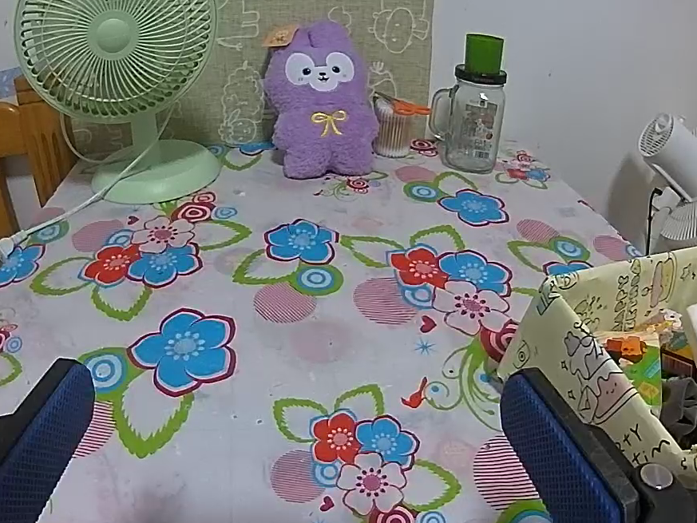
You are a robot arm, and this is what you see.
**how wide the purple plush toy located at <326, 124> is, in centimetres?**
12 cm

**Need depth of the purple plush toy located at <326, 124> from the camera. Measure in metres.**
0.62 m

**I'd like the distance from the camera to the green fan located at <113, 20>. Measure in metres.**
0.43 m

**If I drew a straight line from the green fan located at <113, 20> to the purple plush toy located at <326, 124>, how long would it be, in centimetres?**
30 cm

